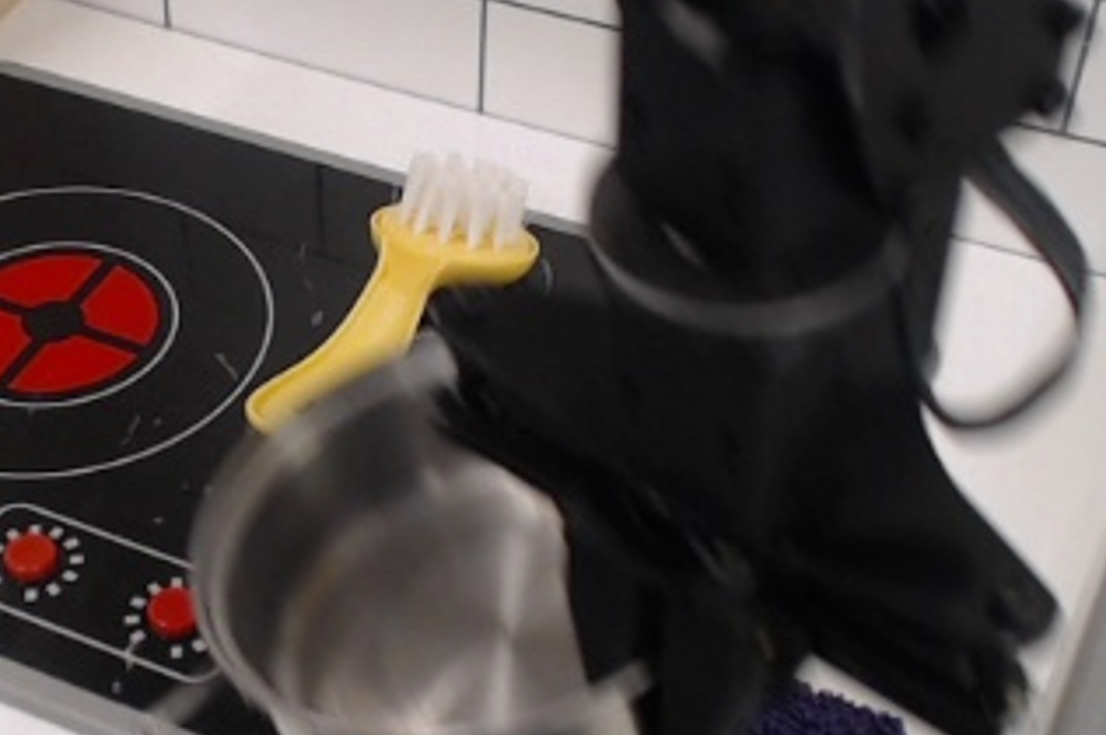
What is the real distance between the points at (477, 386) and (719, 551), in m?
0.048
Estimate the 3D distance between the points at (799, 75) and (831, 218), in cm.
2.8
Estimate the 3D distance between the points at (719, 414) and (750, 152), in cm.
4.7
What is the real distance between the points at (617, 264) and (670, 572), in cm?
7.4
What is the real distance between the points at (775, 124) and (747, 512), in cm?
6.8
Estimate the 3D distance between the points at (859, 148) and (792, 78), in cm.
1.2
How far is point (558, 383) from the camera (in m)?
0.314
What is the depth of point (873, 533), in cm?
29.3
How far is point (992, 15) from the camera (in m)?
0.237
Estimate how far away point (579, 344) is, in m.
0.319
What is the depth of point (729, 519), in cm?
29.6
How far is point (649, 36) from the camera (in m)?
0.251
